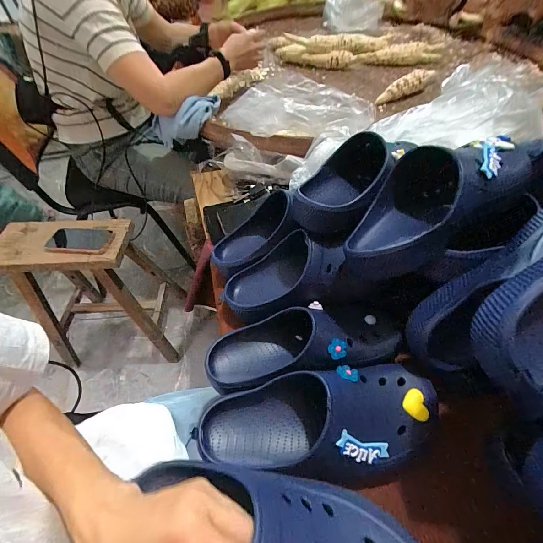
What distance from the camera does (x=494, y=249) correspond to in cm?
34.4

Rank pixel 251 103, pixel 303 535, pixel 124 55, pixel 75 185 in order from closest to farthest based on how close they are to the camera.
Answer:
pixel 303 535, pixel 251 103, pixel 124 55, pixel 75 185

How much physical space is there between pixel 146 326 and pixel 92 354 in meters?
0.386

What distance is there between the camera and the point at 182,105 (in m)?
0.739

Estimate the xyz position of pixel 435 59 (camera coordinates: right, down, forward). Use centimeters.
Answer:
(56.5, -73.2, 103.7)

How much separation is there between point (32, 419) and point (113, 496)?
0.127 m

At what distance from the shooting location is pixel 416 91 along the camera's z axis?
0.907 meters

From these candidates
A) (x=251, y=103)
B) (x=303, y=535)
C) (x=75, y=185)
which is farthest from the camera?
(x=75, y=185)

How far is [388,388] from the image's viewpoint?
1.148 feet

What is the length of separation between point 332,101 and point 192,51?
720mm

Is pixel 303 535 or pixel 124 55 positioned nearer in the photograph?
pixel 303 535

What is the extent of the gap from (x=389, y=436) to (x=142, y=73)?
0.970 m

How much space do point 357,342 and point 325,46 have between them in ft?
3.483

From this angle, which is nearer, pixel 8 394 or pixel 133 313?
pixel 8 394

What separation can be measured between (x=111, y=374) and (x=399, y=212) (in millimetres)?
1136

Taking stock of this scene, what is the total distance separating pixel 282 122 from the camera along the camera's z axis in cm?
61.1

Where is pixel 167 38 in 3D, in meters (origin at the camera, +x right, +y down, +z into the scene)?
(-0.382, -0.854, 1.102)

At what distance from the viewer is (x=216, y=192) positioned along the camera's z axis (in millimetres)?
708

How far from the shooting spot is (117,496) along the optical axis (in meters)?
0.237

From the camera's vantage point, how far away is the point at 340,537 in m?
0.215

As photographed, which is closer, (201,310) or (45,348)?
(45,348)

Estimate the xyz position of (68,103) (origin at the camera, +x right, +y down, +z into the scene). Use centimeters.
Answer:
(-60.2, -50.0, 89.3)

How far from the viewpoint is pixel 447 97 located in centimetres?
46.8
